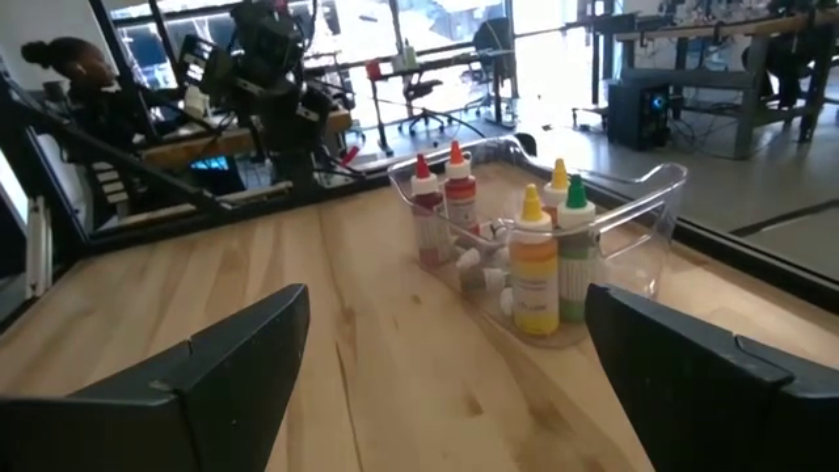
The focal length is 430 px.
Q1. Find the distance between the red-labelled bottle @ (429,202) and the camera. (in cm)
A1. 45.3 cm.

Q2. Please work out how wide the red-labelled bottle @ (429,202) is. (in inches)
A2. 1.4 in.

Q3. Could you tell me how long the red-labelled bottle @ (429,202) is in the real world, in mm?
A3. 121 mm.

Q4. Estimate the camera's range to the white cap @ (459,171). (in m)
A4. 0.468 m.

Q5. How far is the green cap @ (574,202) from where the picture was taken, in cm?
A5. 32.4 cm.

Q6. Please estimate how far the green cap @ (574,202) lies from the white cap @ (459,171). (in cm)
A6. 16.8 cm.

